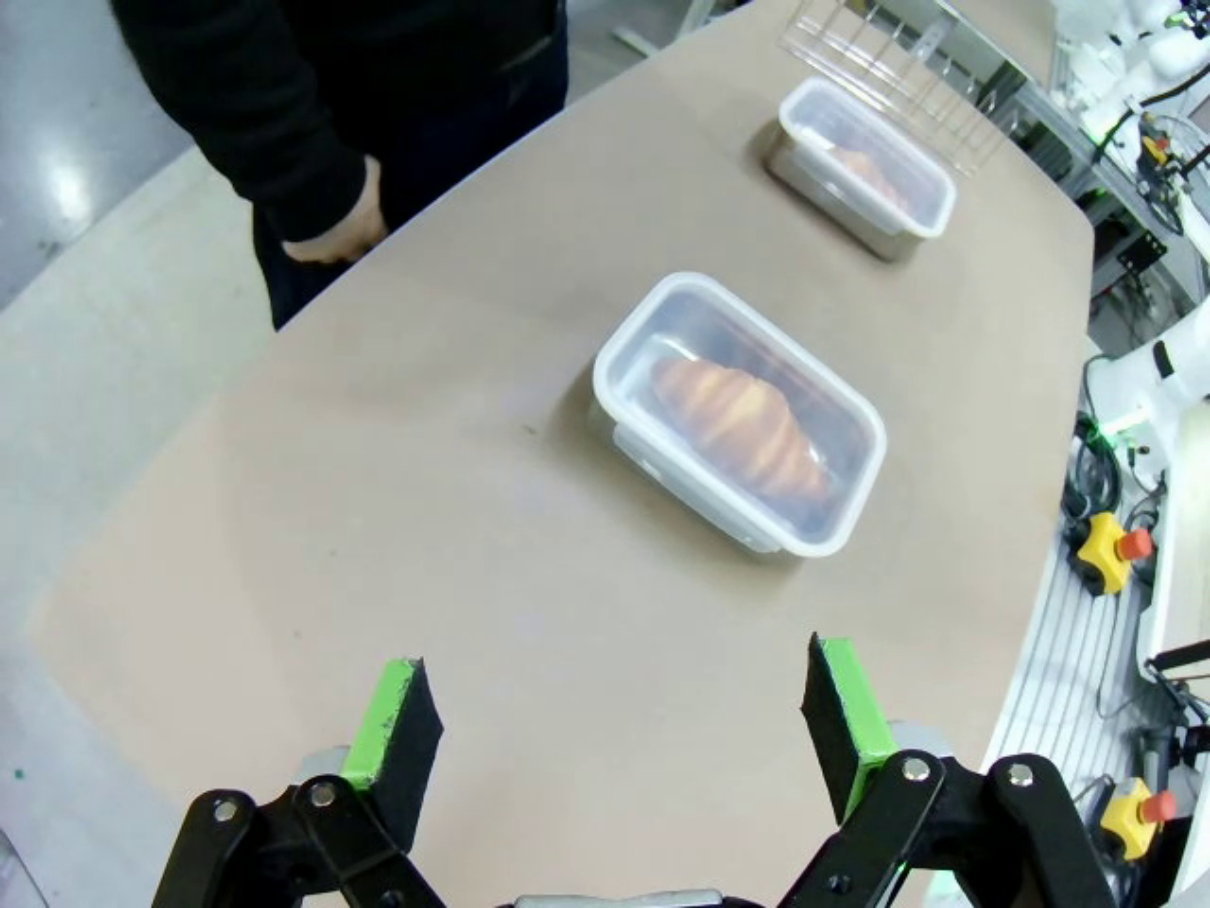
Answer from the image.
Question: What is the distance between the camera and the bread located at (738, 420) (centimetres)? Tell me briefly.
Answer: The bread located at (738, 420) is at a depth of 43.8cm.

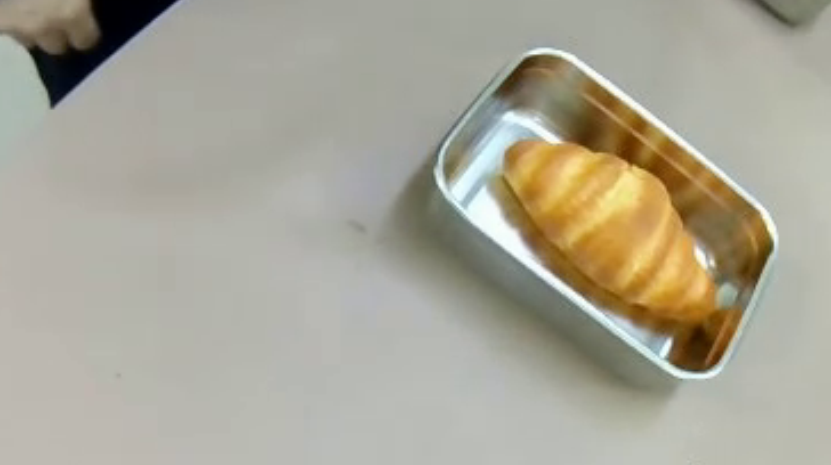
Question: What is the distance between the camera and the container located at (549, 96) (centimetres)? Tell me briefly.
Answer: The container located at (549, 96) is at a depth of 46.6cm.

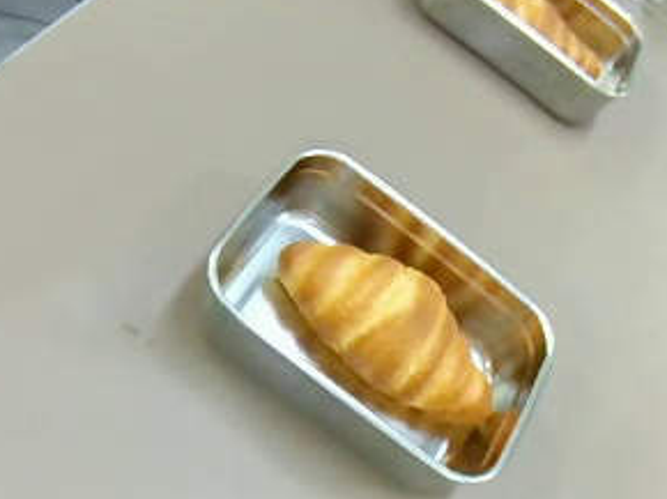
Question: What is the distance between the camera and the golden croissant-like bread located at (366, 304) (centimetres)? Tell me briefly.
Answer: The golden croissant-like bread located at (366, 304) is at a depth of 44.1cm.

